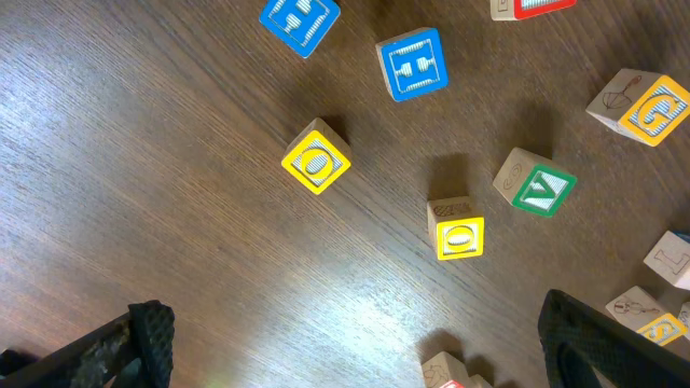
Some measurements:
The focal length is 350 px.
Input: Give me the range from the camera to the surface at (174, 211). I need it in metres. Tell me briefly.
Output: Looks like 0.254m.
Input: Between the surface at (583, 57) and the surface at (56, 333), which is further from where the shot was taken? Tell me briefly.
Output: The surface at (56, 333) is deeper.
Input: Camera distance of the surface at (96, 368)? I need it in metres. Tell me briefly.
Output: 0.069m.
